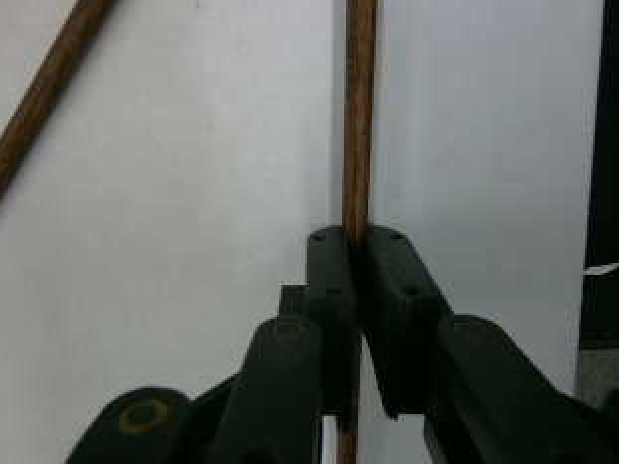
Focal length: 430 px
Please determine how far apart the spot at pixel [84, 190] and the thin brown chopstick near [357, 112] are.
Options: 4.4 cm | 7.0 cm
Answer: 7.0 cm
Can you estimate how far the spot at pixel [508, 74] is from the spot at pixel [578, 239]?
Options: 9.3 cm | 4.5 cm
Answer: 4.5 cm
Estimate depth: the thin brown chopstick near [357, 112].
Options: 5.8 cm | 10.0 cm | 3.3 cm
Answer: 10.0 cm
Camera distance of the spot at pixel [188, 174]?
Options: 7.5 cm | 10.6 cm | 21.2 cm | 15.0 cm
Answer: 10.6 cm
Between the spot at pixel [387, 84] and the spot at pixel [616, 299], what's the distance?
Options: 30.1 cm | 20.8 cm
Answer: 20.8 cm
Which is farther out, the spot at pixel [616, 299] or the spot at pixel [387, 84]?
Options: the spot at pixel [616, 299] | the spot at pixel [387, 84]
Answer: the spot at pixel [616, 299]
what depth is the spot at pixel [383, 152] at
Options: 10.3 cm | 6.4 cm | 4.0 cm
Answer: 10.3 cm
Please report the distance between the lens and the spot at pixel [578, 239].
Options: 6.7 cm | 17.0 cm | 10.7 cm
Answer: 10.7 cm
